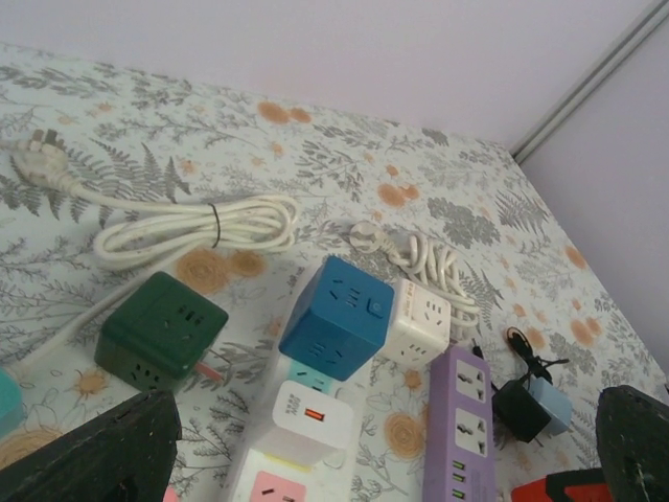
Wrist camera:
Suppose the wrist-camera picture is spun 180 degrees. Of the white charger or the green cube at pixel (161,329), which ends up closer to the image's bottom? the green cube
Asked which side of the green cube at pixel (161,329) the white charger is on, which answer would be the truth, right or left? right
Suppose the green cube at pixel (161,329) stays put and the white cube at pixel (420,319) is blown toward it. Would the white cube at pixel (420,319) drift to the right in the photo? no
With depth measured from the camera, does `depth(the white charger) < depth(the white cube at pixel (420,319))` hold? yes
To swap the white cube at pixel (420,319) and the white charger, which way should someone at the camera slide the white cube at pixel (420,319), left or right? left
